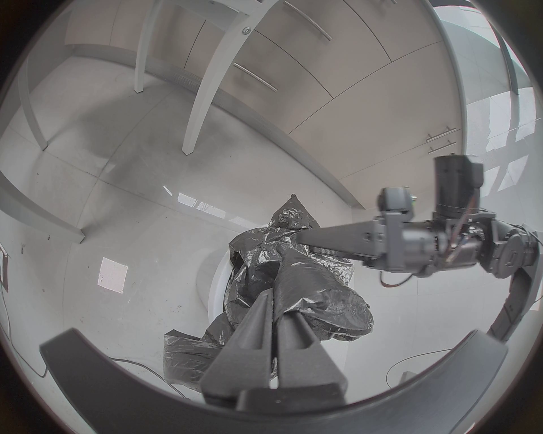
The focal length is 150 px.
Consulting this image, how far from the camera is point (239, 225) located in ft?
1.467

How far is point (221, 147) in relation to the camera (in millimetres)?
461

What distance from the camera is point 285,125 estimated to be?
49.7cm

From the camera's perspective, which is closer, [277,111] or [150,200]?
[150,200]

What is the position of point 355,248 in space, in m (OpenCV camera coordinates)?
(0.064, 0.024, 0.103)

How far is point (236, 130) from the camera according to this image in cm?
51.9

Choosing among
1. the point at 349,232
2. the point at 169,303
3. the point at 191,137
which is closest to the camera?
the point at 349,232

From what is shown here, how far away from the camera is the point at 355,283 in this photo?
32.84 inches

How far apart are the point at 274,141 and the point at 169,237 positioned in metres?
0.584

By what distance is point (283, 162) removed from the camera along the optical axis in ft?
2.157

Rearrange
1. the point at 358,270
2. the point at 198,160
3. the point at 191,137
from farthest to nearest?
the point at 358,270, the point at 198,160, the point at 191,137

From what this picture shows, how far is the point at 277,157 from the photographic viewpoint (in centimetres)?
63.2

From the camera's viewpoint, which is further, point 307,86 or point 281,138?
point 281,138

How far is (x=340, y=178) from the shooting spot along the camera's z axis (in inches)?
28.57

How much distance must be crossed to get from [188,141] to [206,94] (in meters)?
0.153

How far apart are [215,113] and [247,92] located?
0.532ft

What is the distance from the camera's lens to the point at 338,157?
595 mm

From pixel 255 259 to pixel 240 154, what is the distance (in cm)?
48.6

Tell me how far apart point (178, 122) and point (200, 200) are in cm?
28.5

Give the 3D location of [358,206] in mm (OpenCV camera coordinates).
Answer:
(650, -83, 1006)

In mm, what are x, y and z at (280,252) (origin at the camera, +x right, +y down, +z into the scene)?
(7, 30, 123)

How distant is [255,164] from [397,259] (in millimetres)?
534

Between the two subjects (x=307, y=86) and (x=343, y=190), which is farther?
(x=343, y=190)
